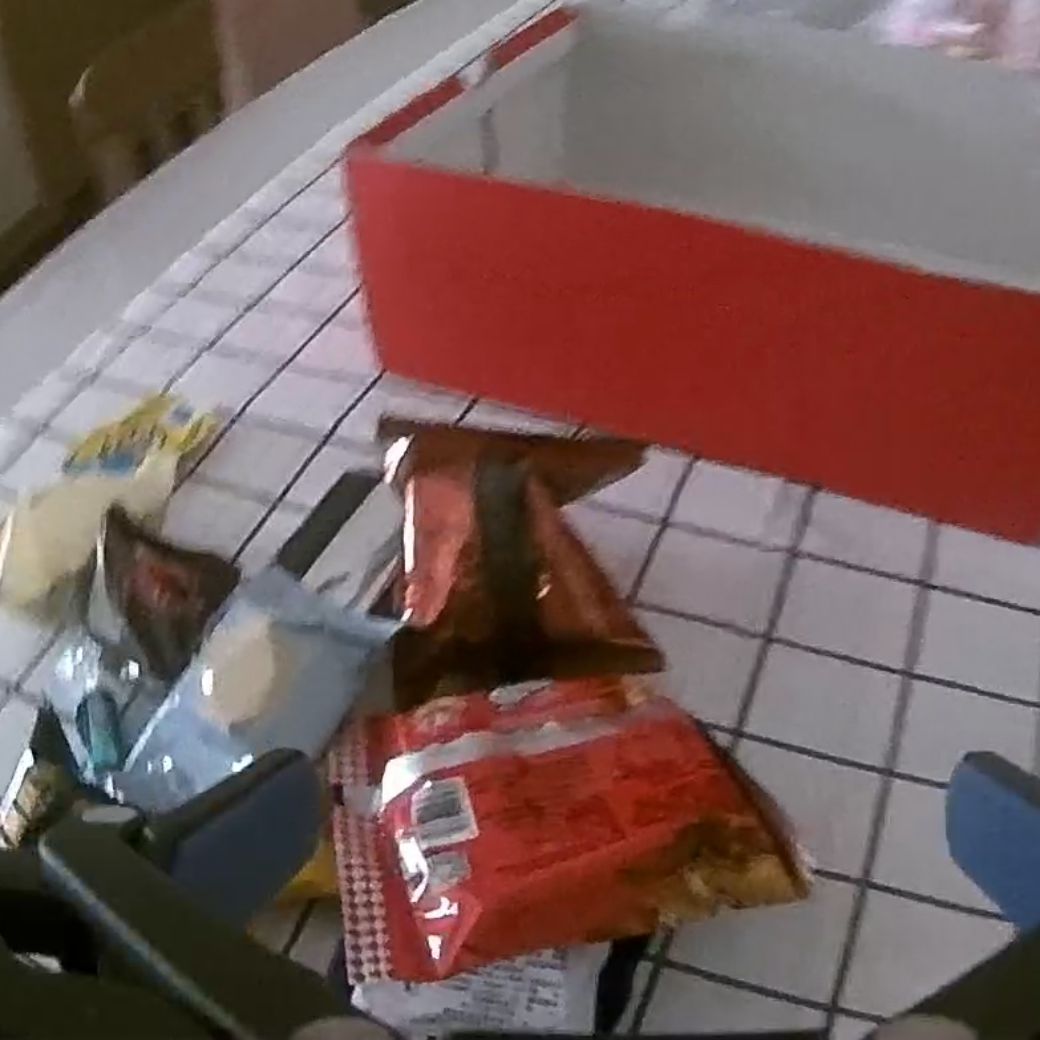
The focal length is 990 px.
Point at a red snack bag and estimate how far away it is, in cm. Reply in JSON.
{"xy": [559, 814], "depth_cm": 22.4}
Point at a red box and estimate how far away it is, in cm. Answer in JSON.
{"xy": [780, 250], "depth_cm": 29.4}
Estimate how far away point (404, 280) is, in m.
0.37
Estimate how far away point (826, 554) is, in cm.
34.6
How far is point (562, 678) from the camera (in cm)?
28.1
